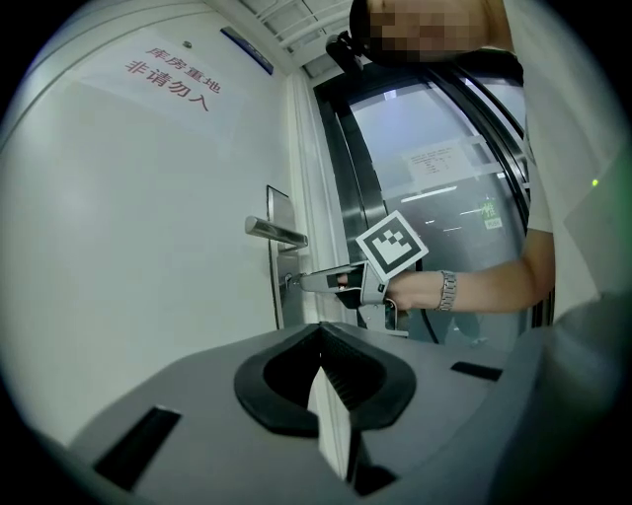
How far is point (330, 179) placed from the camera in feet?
1.77

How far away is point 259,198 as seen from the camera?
0.884ft

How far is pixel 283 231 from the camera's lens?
209 millimetres

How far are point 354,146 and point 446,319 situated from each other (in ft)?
3.40

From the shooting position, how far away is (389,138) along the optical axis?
2.208 ft

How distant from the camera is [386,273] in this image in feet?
0.54

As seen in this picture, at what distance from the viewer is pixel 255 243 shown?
0.800 ft

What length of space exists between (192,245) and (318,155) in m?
0.48

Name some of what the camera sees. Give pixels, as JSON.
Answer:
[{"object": "red-lettered notice", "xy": [167, 76]}]

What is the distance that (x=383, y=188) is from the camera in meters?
0.68

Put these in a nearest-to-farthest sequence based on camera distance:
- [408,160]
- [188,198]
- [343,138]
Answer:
[188,198] → [408,160] → [343,138]

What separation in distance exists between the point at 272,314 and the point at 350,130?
107.6 cm

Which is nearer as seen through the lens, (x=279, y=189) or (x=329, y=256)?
(x=279, y=189)

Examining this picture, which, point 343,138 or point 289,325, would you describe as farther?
point 343,138

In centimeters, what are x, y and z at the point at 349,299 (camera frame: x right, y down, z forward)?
(5.1, 7.9, 22.9)

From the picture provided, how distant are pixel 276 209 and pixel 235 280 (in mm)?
167

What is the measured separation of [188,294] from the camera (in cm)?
13.9

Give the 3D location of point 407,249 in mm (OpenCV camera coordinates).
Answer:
(105, -2, 158)
